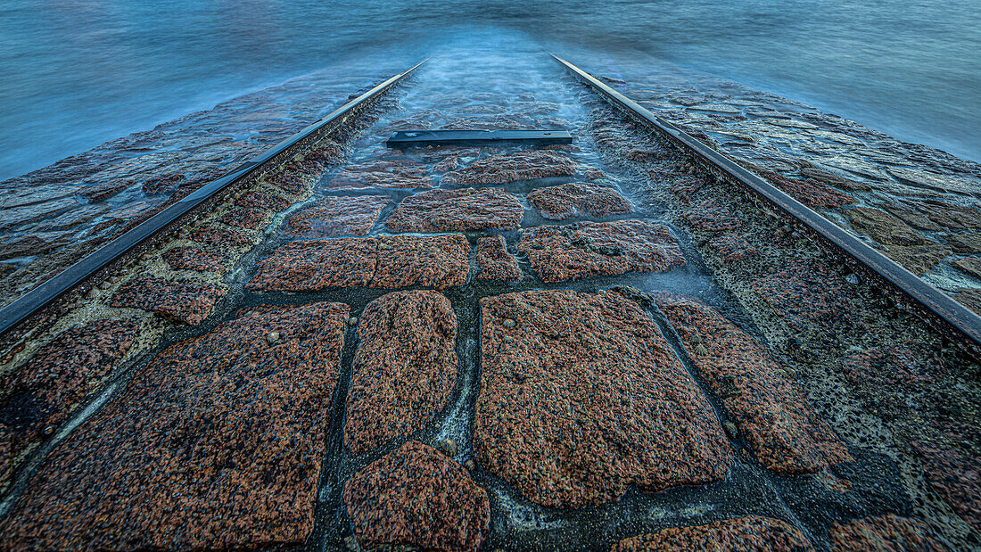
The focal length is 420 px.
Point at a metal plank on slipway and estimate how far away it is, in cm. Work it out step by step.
Pixel: (474, 137)
Edge pixels: (384, 144), (571, 137)
Size in the image = sqrt((571 - 384)**2 + (144 - 137)**2) = 187 px
True size ~ 79.7 cm
Depth = focal length * true size / size in the image = 420 * 79.7 / 187 = 179.0 cm
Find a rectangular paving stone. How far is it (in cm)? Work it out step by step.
Pixel: (588, 402)
Edge pixels: (482, 343), (723, 474)
Size in the image = sqrt((723 - 482)**2 + (474 - 343)**2) = 274 px
True size ~ 47.4 cm
Depth = focal length * true size / size in the image = 420 * 47.4 / 274 = 72.7 cm
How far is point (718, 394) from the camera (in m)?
0.751
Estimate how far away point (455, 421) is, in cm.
72.8
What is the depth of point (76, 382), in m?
0.764
